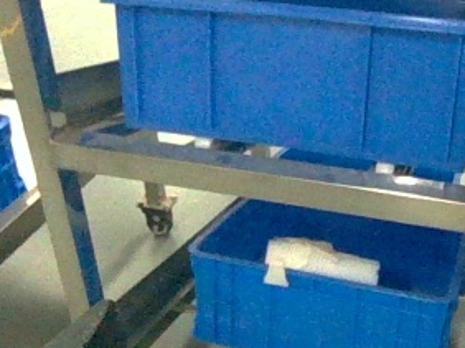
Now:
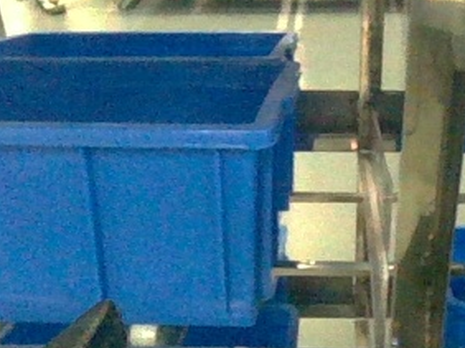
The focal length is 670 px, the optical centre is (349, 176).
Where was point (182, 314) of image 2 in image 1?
[414, 157]
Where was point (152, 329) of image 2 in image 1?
[390, 166]
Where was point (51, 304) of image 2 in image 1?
[327, 139]
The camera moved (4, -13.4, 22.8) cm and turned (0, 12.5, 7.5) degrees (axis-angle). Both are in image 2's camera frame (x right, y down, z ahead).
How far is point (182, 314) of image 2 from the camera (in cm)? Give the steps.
In image 1: (414, 157)
Lens distortion: small
Without the rotation = (414, 157) rotated by (0, -12.5, -7.5) degrees = (265, 158)
Disparity in y = 158 - 314 = -156 px
Pixels from centre = 158 - 176 = -18 px
Depth = (focal length * move down - pixels from centre * move ahead) / disparity = (670 * (-13.4) - (-18) * 22.8) / (-156) = (-8978 - (-410.4)) / (-156) = -8567.6 / (-156) = 54.9 cm
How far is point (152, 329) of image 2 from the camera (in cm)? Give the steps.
In image 1: (390, 166)
Lens distortion: small
Without the rotation = (390, 166) rotated by (0, -12.5, -7.5) degrees = (242, 170)
Disparity in y = 170 - 329 = -159 px
Pixels from centre = 170 - 176 = -6 px
Depth = (focal length * move down - pixels from centre * move ahead) / disparity = (670 * (-13.4) - (-6) * 22.8) / (-159) = (-8978 - (-136.8)) / (-159) = -8841.2 / (-159) = 55.6 cm
